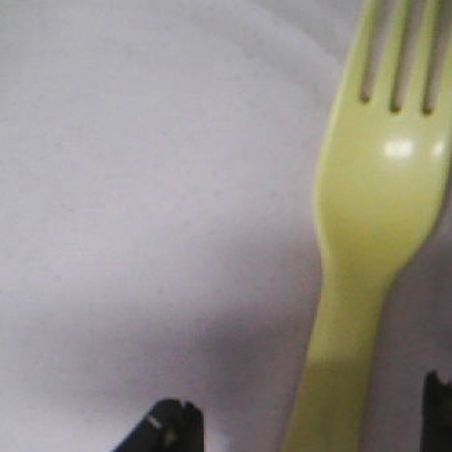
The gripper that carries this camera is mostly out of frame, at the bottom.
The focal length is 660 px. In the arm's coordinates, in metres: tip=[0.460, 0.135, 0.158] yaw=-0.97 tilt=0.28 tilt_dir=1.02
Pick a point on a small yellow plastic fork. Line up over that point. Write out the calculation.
Small yellow plastic fork: at (390, 136)
Where the gripper would land: (322, 407)
Error right in the picture: about 0.014 m
Error up in the picture: about 0.054 m
Picture right, in the arm's axes = (cos(yaw), sin(yaw)) = (cos(-0.97), sin(-0.97)) = (0.565, -0.825)
Picture up, in the arm's axes = (-sin(yaw), cos(yaw)) = (0.825, 0.565)
Move = error right * picture right + error up * picture up = 0.014 * (0.565, -0.825) + 0.054 * (0.825, 0.565) = (0.052, 0.019) m
New position = tip + move = (0.460, 0.135) + (0.052, 0.019) = (0.512, 0.154) m
Distance to move = sqrt(0.052^2 + 0.019^2) = 0.055 m
Lined up to begin with (within 0.02 m)? 0.055 >= 0.02, so no
